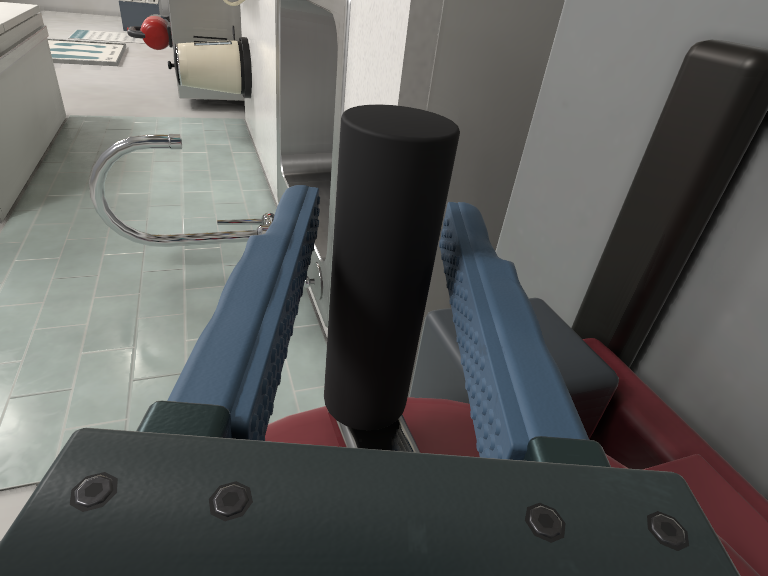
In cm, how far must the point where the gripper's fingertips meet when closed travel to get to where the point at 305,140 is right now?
103.1

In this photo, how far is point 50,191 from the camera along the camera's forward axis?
46.25 inches

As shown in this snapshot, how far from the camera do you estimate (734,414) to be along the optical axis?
0.244 meters

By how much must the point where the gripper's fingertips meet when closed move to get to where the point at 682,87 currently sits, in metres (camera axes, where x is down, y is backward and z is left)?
(-0.069, -0.060, -0.141)

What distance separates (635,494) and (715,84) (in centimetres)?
22.0

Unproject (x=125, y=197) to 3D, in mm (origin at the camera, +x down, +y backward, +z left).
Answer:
(-223, -1193, 637)

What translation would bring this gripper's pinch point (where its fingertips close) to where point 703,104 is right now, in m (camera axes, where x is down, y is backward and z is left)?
(-0.058, -0.052, -0.145)

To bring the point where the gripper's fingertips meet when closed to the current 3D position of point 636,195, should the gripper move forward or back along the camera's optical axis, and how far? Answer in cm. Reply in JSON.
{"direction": "forward", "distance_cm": 9.0}

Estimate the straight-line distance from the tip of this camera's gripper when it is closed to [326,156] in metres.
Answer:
1.044

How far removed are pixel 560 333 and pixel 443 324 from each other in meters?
0.065

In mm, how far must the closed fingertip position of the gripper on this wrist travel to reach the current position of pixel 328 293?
627

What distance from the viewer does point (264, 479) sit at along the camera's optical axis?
0.191ft

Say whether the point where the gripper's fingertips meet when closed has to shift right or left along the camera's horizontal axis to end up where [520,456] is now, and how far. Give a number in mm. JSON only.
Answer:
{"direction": "right", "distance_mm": 24}

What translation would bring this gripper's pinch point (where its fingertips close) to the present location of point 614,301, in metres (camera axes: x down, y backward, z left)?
(0.032, -0.111, -0.133)

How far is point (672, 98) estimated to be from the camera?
0.761ft

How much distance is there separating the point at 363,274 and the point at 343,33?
542 millimetres

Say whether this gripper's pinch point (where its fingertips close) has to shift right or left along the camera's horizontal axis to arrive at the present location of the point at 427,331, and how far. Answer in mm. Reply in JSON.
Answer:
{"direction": "right", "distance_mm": 25}

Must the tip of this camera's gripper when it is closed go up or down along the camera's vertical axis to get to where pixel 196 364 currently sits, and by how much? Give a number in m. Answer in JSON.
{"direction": "down", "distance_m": 0.038}

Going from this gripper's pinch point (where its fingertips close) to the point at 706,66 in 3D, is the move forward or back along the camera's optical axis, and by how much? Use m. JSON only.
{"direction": "forward", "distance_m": 0.049}

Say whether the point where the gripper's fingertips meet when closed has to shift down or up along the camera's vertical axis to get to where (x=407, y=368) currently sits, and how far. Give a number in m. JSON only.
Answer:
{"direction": "down", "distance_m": 0.050}
